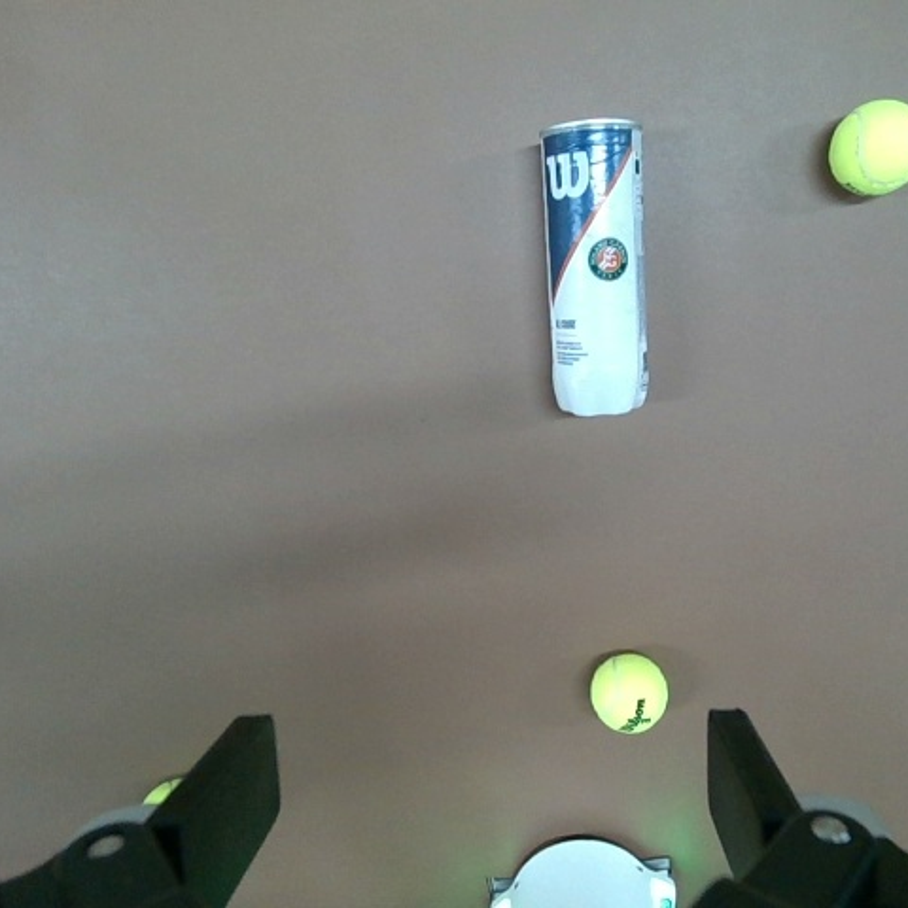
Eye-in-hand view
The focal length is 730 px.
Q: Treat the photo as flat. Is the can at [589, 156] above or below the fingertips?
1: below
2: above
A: 2
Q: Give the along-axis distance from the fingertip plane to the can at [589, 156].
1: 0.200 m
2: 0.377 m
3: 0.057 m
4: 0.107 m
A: 2
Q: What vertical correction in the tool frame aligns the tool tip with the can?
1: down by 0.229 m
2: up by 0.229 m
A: 2
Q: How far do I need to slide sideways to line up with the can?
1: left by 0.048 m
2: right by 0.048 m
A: 2
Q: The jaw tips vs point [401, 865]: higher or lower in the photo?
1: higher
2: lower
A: 1
